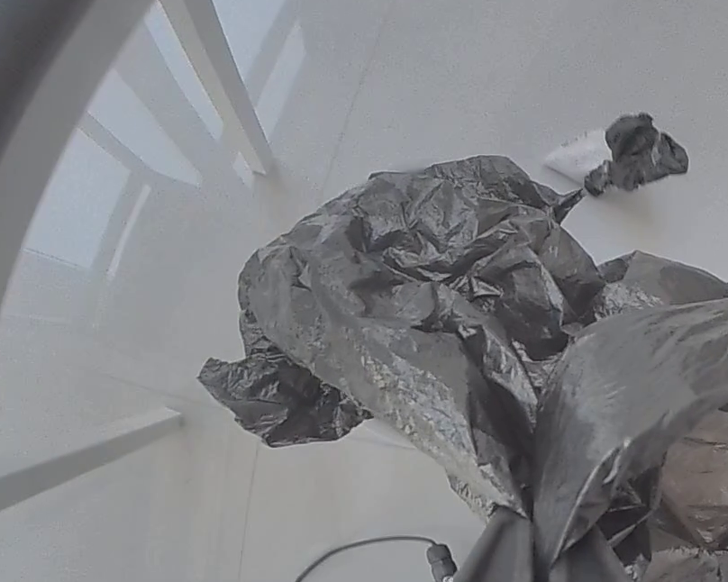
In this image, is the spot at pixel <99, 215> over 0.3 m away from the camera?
Yes.
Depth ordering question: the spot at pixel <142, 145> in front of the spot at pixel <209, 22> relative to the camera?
No.
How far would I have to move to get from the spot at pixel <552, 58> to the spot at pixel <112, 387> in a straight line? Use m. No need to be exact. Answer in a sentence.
The straight-line distance between the spot at pixel <552, 58> and the spot at pixel <112, 387> is 0.78 m.
